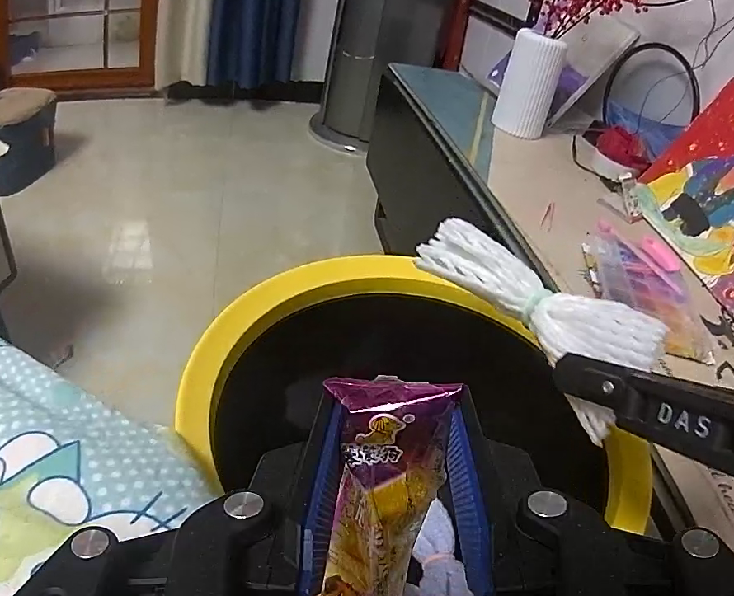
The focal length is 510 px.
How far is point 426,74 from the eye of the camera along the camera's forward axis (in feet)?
3.502

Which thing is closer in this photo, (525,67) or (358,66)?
(525,67)

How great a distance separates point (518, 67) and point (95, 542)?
901mm

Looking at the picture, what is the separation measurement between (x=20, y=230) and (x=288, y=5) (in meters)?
1.199

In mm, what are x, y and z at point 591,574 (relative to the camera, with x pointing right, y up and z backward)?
(32, -40, -59)

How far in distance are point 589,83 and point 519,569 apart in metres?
1.022

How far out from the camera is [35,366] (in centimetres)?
20.1

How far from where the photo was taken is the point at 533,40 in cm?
74.9

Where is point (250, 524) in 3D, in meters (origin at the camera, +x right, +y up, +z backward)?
(-0.018, -0.035, -0.073)

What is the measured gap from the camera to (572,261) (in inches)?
21.97

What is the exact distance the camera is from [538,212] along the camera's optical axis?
0.640 meters

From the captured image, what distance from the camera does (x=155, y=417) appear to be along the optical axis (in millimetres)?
791

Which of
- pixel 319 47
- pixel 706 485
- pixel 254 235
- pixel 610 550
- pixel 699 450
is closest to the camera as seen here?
pixel 610 550

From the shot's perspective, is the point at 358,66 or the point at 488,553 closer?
the point at 488,553

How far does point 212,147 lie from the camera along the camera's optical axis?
154.9 centimetres

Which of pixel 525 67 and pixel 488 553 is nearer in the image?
pixel 488 553

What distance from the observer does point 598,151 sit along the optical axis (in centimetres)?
79.4

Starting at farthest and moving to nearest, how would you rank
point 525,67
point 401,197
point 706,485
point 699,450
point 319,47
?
point 319,47, point 401,197, point 525,67, point 706,485, point 699,450

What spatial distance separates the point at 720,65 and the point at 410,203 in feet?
2.074

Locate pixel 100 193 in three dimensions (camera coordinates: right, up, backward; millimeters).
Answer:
(-750, 289, -1264)

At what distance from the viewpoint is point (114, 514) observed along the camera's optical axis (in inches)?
5.63

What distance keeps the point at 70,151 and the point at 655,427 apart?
1.755m

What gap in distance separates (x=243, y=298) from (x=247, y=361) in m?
0.038
